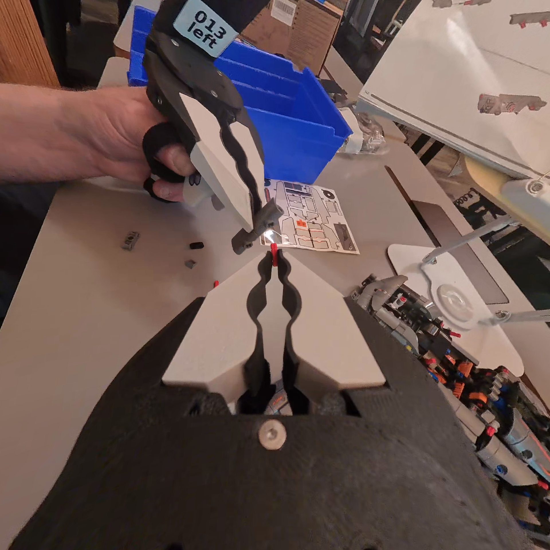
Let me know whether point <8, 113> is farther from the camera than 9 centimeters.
yes
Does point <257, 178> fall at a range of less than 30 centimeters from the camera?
yes
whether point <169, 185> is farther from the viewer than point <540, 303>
no
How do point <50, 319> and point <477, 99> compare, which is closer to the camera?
Point <50, 319> is closer.
